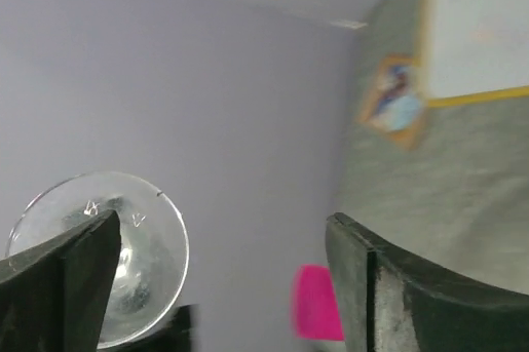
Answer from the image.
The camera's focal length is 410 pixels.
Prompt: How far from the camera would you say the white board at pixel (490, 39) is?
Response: Roughly 0.307m

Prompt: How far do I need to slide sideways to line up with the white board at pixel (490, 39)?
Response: 0.196m right

